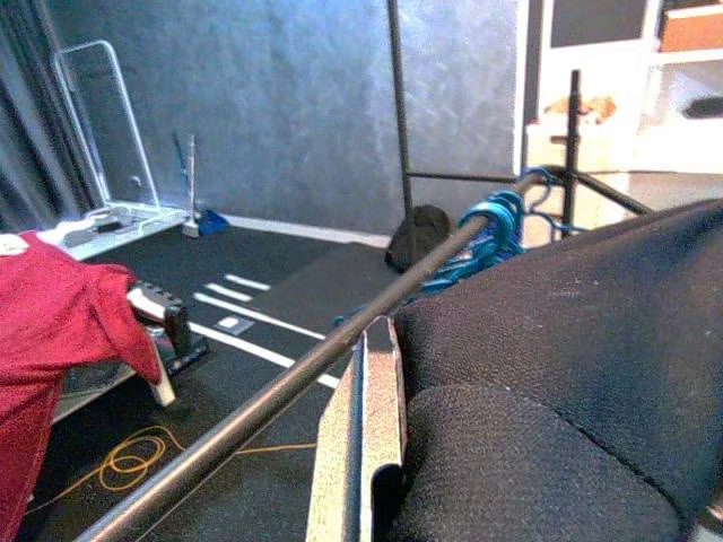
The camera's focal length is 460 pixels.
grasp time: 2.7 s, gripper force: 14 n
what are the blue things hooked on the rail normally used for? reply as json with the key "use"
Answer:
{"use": "hanging clothes"}
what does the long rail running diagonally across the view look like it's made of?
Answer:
it looks like it's made of metal.
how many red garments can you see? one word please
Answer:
one
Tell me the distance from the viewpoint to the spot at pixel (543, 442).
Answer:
The estimated depth of the spot at pixel (543, 442) from the camera is 7.1 cm.
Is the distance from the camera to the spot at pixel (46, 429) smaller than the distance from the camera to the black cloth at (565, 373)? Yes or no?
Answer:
No.
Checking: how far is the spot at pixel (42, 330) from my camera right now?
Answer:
The camera's distance to the spot at pixel (42, 330) comes out to 109.8 cm.
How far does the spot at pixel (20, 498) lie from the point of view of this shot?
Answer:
Looking through the camera, the spot at pixel (20, 498) is about 99.5 cm away.
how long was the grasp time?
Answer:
2.7 s
